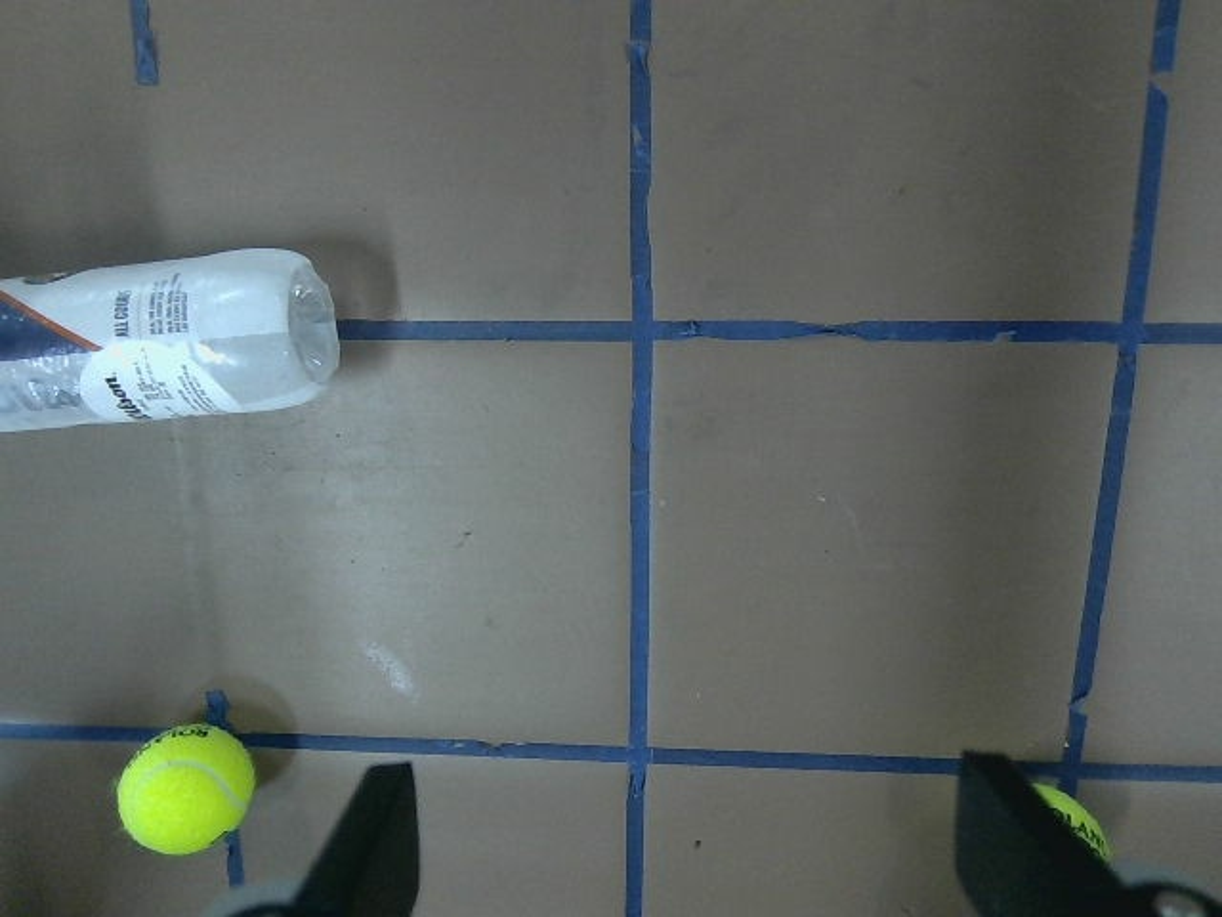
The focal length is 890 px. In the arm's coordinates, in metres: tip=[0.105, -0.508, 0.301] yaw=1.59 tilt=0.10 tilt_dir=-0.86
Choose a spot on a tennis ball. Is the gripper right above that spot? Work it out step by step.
Tennis ball: pixel (184, 791)
Going straight down, the gripper lands at: (682, 467)
Error right in the image ≈ -0.262 m
Error up in the image ≈ -0.161 m
Image right, in the arm's axes = (cos(yaw), sin(yaw)) = (cos(1.59), sin(1.59)) = (-0.019, 1.000)
Image up, in the arm's axes = (-sin(yaw), cos(yaw)) = (-1.000, -0.019)
Move = error right · image right + error up · image up = -0.262 · (-0.019, 1.000) + (-0.161) · (-1.000, -0.019) = (0.166, -0.259) m
Target = tip + move = (0.105, -0.508) + (0.166, -0.259) = (0.271, -0.767) m
Length of the move = √(0.166² + (-0.259)²) = 0.308 m
Lined up (within 0.02 m)? 0.308 ≥ 0.02, so no
